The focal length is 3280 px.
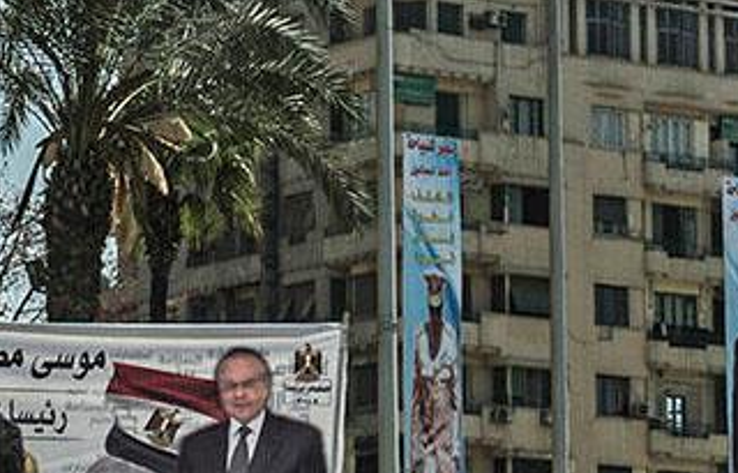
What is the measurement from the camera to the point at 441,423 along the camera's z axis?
71.8 m

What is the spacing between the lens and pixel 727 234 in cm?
7963

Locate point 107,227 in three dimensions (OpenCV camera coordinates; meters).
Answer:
(-3.03, -0.11, 38.00)

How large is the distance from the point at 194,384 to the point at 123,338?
24.9 inches

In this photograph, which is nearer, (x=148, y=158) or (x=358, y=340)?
(x=148, y=158)

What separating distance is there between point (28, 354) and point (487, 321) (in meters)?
55.9

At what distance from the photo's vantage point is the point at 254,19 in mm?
37523

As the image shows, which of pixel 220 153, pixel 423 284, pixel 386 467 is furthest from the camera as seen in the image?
pixel 423 284

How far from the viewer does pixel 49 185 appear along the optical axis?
125 ft

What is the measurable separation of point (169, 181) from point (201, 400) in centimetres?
2298

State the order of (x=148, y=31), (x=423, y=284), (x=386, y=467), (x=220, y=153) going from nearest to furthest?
(x=386, y=467) < (x=148, y=31) < (x=220, y=153) < (x=423, y=284)

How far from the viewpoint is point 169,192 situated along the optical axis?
43.8 metres

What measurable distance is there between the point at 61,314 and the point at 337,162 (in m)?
4.10

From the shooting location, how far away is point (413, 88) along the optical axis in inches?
3152

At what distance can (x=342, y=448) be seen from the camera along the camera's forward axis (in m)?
24.8

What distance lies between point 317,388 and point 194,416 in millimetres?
991

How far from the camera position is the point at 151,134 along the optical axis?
39056 millimetres

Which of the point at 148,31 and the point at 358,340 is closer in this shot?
the point at 148,31

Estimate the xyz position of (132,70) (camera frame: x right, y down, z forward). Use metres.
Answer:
(-2.71, -1.90, 37.64)

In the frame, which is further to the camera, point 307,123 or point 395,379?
point 307,123

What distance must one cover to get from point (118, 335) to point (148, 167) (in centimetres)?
1562

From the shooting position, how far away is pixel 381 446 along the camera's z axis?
29.6 m

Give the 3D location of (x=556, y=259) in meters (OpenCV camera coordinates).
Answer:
(1.95, 0.24, 33.97)
